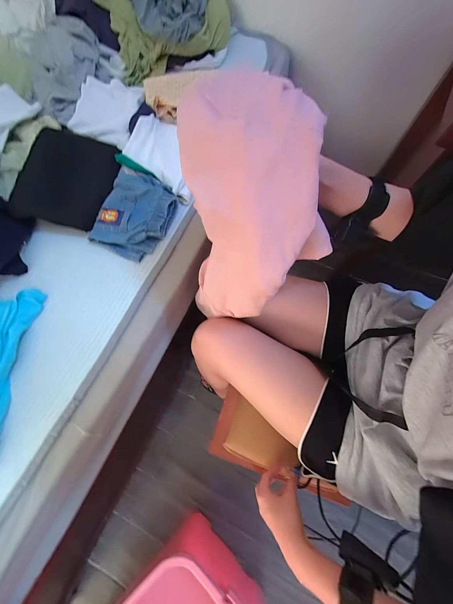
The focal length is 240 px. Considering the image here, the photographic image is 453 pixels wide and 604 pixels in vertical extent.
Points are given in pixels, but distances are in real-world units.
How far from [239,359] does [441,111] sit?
84.9 centimetres

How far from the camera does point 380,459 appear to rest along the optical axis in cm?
33.8

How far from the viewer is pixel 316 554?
33.1 centimetres

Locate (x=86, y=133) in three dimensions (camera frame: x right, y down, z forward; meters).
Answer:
(-0.350, -0.423, 0.606)

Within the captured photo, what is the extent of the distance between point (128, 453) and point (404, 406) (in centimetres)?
88.2

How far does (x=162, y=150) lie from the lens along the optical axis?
54.9 centimetres

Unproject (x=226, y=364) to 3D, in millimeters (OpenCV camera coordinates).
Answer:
(0, 116, 451)

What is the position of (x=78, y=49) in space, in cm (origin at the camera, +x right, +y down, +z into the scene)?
(-35.5, -60.5, 57.9)

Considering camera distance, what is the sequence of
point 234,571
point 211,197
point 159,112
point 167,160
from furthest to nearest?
point 234,571
point 159,112
point 167,160
point 211,197

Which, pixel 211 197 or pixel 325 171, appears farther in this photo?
pixel 325 171

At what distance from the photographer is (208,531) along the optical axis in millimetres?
797

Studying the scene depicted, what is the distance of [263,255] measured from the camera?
11.18 inches

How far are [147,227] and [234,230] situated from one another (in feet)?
0.951

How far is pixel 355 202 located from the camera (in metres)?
0.346

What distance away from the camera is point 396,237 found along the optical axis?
390 mm

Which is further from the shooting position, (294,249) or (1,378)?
(1,378)

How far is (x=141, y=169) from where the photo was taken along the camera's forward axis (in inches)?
21.15

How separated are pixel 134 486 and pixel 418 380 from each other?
0.973 metres

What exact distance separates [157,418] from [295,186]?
0.919 metres

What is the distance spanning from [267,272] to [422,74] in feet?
3.263

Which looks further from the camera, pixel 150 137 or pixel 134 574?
pixel 134 574

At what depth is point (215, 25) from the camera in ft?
2.046

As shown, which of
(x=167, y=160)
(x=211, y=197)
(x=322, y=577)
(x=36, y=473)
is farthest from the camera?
(x=167, y=160)
